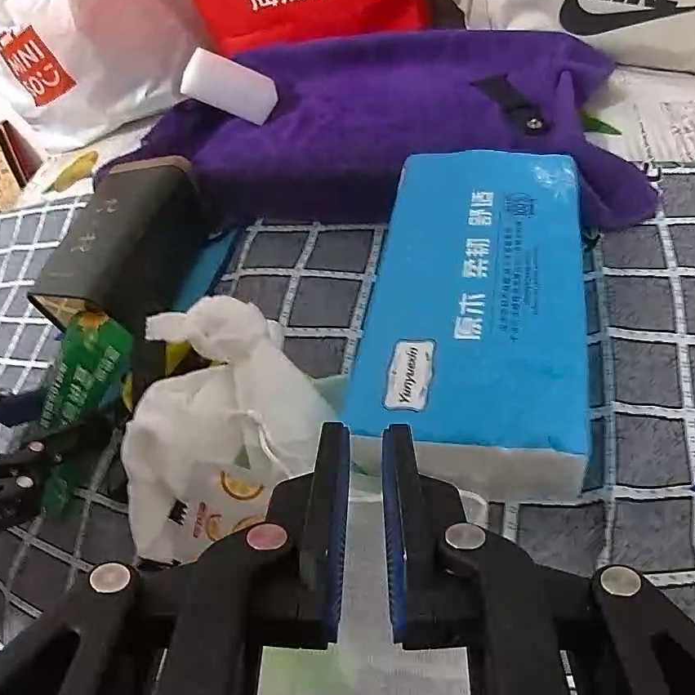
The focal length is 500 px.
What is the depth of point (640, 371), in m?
0.207
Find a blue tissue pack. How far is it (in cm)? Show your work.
Position in the image: (470, 353)
Edge pixels: (364, 326), (585, 326)
Size in the image = 585 - 364 = 221 px
Physical size ~ 8.4 cm
Depth = focal length * physical size / size in the image = 500 * 8.4 / 221 = 19.0 cm
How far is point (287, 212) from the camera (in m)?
0.324
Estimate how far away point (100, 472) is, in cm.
24.4
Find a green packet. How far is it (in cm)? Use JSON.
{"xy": [89, 367], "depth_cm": 24.4}
